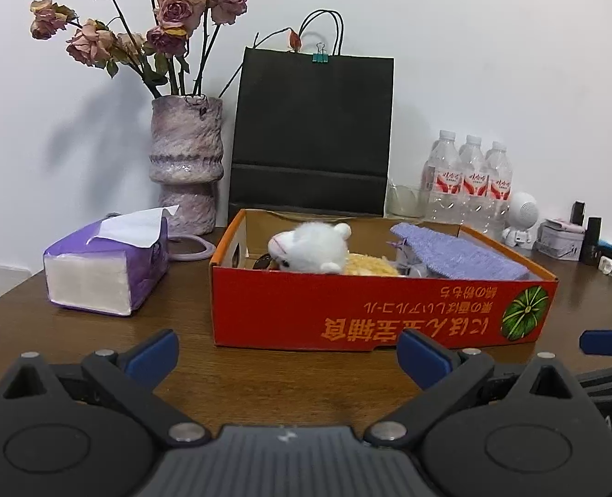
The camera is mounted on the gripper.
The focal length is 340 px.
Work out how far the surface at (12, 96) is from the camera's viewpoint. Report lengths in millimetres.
573 millimetres

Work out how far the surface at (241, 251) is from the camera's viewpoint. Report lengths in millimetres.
428 millimetres

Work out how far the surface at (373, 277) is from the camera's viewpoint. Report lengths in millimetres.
256 millimetres

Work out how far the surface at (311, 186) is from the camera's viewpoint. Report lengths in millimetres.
556 millimetres

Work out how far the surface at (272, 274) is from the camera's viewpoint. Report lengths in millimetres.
249 millimetres

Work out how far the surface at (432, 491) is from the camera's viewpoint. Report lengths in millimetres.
43 millimetres

